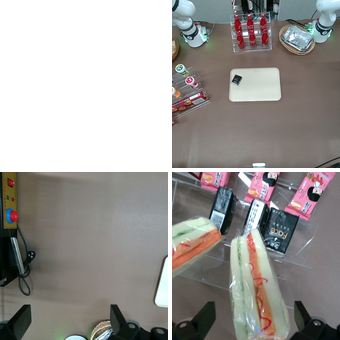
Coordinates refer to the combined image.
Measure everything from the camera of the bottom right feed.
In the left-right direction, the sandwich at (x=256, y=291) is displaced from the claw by 0.1 cm right.
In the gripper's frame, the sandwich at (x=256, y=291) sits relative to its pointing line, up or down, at 1.5 cm up.
